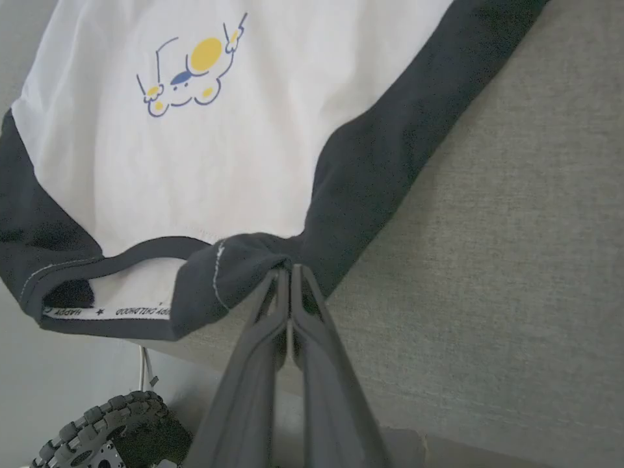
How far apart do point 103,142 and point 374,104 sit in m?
0.198

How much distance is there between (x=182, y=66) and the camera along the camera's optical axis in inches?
7.98

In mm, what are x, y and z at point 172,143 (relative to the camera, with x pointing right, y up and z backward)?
(-89, 57, -198)

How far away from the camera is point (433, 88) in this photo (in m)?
0.135

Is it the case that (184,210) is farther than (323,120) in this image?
Yes

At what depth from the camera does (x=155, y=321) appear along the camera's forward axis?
17.3 centimetres

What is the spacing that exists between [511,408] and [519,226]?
72mm

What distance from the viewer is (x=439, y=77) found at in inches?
5.33

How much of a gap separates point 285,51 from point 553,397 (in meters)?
0.199

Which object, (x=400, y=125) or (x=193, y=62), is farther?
(x=193, y=62)

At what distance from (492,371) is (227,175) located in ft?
0.513

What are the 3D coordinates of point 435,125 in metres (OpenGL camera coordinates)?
(0.051, 0.046, -0.137)

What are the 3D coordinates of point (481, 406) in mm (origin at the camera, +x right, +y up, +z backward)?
(68, -69, -131)

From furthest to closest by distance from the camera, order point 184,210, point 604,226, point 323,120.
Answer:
point 184,210 > point 323,120 > point 604,226

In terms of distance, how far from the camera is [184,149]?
193mm

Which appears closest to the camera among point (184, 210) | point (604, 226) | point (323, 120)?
point (604, 226)

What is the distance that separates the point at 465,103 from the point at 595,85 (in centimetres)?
5.0

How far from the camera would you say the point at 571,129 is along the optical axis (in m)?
0.130

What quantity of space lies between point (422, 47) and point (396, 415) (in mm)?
163

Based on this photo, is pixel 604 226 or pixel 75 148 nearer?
pixel 604 226

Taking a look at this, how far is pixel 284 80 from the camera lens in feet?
0.559

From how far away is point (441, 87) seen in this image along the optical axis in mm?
135

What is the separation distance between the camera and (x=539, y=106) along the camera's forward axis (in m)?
0.135
